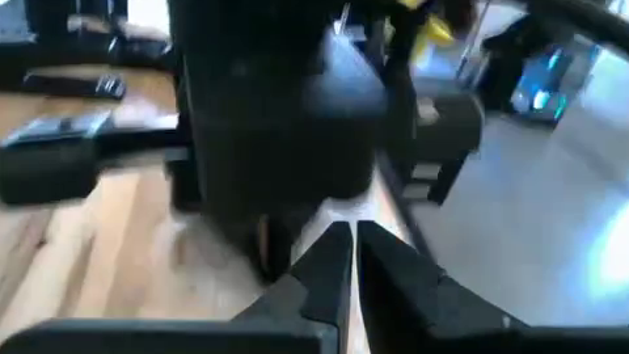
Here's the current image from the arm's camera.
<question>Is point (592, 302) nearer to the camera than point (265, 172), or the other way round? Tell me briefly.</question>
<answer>In the comparison between point (265, 172) and point (592, 302), the closer to the camera is point (265, 172).</answer>
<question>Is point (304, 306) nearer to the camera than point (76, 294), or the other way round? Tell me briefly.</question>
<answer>In the comparison between point (76, 294) and point (304, 306), the closer to the camera is point (304, 306).</answer>
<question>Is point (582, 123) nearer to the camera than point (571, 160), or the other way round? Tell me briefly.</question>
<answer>In the comparison between point (571, 160) and point (582, 123), the closer to the camera is point (571, 160).</answer>
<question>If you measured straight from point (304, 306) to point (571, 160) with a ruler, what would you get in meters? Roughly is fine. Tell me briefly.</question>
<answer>From point (304, 306) to point (571, 160) it is 2.6 m.</answer>
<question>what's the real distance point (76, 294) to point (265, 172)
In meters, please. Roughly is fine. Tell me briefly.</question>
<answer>The distance of point (76, 294) from point (265, 172) is about 0.2 m.</answer>
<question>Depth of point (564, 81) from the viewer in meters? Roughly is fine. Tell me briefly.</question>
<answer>Relative to the camera, point (564, 81) sits at a depth of 2.6 m.</answer>
